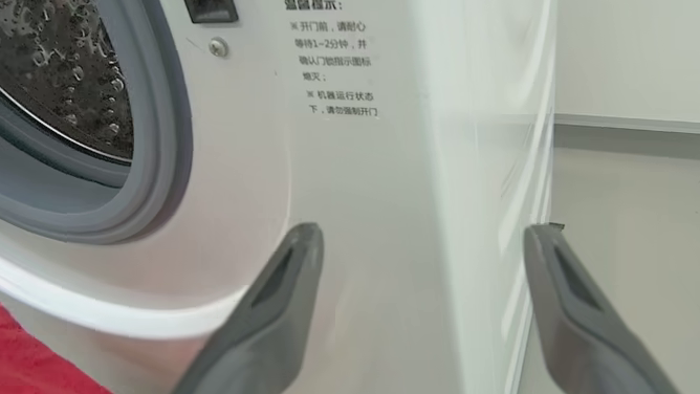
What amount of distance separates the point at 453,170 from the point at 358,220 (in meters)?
0.049

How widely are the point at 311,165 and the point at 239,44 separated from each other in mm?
58

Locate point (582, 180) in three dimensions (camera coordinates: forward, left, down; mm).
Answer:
(826, -383, -31)

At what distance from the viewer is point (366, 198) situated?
224 millimetres

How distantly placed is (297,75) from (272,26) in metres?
0.019

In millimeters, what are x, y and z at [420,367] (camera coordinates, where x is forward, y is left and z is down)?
(291, -40, 98)

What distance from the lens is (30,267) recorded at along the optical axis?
44.7cm

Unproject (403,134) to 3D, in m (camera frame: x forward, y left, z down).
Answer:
(0.198, -0.020, -0.025)

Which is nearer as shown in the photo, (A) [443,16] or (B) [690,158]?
(A) [443,16]

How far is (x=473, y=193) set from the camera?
25.6 cm

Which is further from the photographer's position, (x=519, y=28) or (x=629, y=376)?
(x=519, y=28)

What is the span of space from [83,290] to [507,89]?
1.192 ft

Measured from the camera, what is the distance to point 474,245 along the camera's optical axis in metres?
0.271

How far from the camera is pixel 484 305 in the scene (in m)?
0.307

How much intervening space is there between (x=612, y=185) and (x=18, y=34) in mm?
789

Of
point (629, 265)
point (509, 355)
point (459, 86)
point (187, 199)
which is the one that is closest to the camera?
point (459, 86)

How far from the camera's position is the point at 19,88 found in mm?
472

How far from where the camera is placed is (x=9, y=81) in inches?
18.45

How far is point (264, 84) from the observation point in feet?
0.759

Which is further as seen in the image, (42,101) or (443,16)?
(42,101)

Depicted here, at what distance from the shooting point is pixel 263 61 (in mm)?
225

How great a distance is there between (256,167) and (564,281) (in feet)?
0.649

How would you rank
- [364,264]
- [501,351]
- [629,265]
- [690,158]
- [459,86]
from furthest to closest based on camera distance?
1. [690,158]
2. [629,265]
3. [501,351]
4. [364,264]
5. [459,86]
